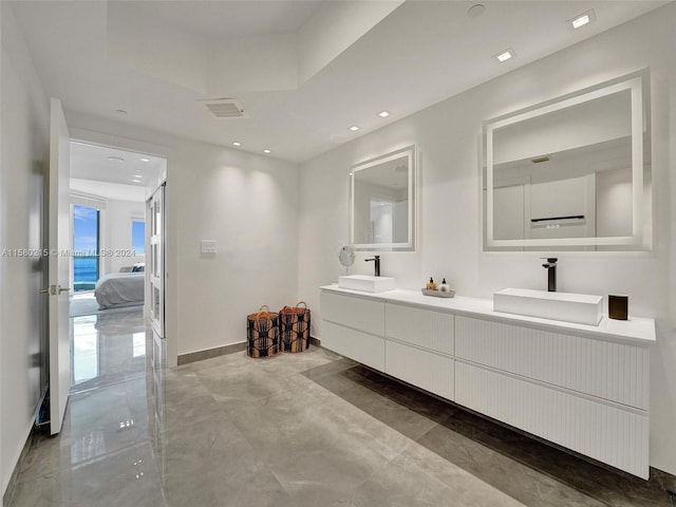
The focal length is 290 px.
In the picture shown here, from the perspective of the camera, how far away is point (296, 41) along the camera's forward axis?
2283mm

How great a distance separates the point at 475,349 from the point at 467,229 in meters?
0.97

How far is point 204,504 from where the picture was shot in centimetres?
146

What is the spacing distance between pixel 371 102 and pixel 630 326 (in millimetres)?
2305

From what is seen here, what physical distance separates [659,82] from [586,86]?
0.32m

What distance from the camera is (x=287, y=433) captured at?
203 centimetres

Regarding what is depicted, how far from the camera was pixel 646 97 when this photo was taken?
1590mm

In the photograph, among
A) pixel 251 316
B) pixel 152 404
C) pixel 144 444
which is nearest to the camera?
pixel 144 444

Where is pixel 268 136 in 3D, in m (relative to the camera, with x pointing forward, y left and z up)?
(3.26, 0.77, 1.31)

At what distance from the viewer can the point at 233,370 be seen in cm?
310

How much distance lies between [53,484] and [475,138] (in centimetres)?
350

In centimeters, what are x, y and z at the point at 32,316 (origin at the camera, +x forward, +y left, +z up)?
(206, 216, -44)

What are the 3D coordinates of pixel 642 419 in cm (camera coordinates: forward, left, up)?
(131, -137, -75)

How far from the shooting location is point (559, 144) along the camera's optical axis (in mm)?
1914

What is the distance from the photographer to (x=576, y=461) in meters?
1.75

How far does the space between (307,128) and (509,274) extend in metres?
2.32

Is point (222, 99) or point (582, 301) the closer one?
point (582, 301)

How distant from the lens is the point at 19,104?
5.64 ft

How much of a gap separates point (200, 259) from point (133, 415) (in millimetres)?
1643

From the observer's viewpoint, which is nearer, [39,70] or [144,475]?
[144,475]

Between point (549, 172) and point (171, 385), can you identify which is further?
point (171, 385)

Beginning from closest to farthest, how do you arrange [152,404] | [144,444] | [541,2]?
[541,2]
[144,444]
[152,404]

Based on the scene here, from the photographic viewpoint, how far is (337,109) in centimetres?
264
